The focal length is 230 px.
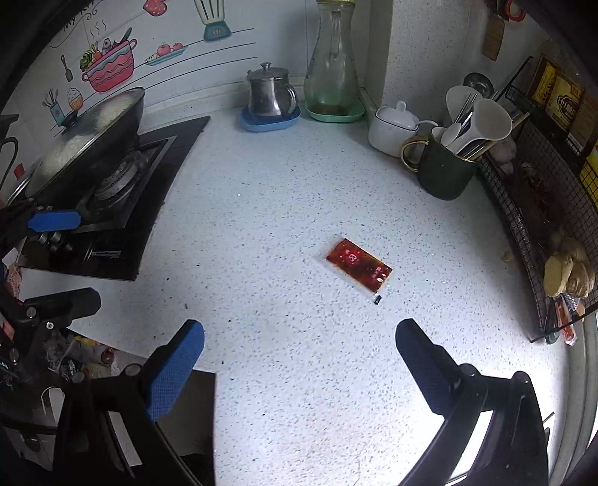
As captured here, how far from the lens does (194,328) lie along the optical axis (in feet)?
0.31

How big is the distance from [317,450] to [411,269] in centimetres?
21.4

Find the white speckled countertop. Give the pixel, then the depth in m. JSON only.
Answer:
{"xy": [261, 224], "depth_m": 0.275}

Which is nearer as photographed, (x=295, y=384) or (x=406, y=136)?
(x=295, y=384)

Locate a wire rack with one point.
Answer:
[541,209]

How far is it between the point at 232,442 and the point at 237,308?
0.14 meters

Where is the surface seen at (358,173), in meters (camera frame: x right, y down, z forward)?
(0.088, -0.122, 0.318)

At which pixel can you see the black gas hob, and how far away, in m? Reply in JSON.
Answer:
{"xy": [142, 194], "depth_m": 0.310}

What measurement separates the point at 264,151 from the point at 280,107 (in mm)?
101

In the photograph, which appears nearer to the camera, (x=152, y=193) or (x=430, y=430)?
(x=430, y=430)

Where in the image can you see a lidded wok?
(86, 149)

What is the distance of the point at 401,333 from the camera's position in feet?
0.31

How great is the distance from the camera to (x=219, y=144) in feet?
1.22

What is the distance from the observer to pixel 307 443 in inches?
6.05

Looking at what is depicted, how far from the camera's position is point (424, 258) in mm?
243

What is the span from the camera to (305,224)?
0.893 feet

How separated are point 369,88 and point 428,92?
0.14m

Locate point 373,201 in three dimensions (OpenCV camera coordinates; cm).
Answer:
(9.9, -7.2, 28.9)

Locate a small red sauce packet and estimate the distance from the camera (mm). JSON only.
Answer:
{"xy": [358, 264], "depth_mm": 240}

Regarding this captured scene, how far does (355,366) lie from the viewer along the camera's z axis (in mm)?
190

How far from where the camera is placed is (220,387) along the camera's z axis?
182mm

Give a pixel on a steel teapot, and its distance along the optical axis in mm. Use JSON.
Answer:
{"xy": [269, 95], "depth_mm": 335}
